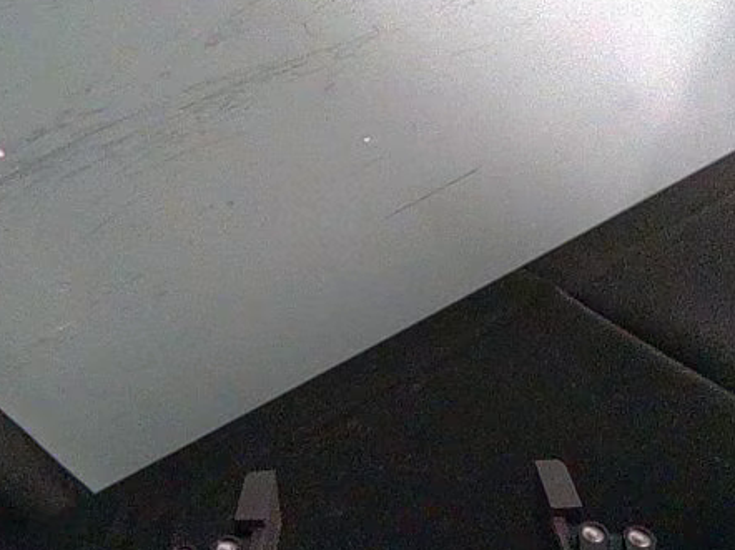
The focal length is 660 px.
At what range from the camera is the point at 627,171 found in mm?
817

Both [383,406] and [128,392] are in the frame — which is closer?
[383,406]

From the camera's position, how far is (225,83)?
0.62 meters

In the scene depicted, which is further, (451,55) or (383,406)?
(451,55)

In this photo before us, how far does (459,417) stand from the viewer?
35.0 cm

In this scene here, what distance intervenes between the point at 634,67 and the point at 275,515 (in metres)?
0.75

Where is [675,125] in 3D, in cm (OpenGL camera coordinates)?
(39.4, 19.1, -81.5)

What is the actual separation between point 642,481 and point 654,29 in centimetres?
64.4

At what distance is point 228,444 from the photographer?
401mm

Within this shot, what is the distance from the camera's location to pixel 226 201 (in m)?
0.67

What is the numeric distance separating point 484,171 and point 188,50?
1.141ft

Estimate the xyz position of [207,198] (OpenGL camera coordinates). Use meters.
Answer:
(-0.162, 0.078, -0.660)

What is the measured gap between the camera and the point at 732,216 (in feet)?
1.31

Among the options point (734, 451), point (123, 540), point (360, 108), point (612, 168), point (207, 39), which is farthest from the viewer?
point (612, 168)

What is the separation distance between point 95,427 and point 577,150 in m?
0.63

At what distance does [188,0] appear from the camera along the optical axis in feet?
1.93

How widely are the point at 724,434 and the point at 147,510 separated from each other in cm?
30.1

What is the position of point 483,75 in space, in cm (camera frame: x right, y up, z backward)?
(12.7, 21.9, -70.4)

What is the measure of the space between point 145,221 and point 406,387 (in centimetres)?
37.8

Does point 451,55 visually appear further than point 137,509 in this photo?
Yes

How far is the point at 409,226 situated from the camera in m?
0.74

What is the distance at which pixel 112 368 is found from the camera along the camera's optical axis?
69.6 centimetres

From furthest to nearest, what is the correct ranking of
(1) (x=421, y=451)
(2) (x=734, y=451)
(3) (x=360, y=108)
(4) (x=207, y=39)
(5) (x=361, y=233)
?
(5) (x=361, y=233)
(3) (x=360, y=108)
(4) (x=207, y=39)
(1) (x=421, y=451)
(2) (x=734, y=451)
